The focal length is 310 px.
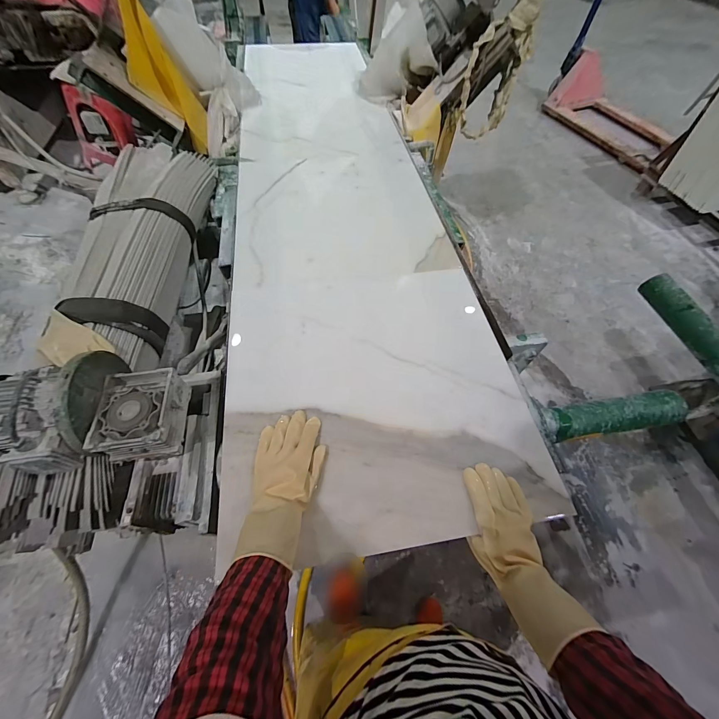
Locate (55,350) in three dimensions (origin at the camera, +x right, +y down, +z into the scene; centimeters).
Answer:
(-70.4, -2.1, 72.8)

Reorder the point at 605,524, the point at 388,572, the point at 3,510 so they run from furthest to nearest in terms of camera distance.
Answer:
the point at 605,524 > the point at 388,572 > the point at 3,510

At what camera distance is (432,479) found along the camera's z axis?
565mm

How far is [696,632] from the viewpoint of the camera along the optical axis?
3.481 ft

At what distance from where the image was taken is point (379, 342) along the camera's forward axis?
0.737 meters

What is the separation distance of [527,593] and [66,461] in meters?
0.757

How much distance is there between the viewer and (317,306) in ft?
2.504

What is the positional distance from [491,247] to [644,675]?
6.845 ft

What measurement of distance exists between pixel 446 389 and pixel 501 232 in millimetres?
1890

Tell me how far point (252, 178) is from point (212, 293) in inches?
34.52

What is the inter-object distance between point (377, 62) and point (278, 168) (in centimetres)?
75.6

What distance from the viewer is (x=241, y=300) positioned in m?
0.743

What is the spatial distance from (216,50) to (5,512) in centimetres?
158.5

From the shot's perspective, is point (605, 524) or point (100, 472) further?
point (605, 524)

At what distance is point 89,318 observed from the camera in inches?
31.24

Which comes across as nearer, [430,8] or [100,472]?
[100,472]

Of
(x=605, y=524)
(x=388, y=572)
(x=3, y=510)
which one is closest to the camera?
(x=3, y=510)

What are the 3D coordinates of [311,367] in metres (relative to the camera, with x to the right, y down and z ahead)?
(-0.105, 0.017, 0.686)

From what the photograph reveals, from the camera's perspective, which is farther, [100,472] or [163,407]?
[100,472]

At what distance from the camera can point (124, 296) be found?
33.42 inches

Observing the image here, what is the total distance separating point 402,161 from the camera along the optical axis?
1116 millimetres

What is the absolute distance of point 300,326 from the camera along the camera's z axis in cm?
72.5

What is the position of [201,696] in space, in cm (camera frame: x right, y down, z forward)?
(-12.1, 25.9, 24.1)
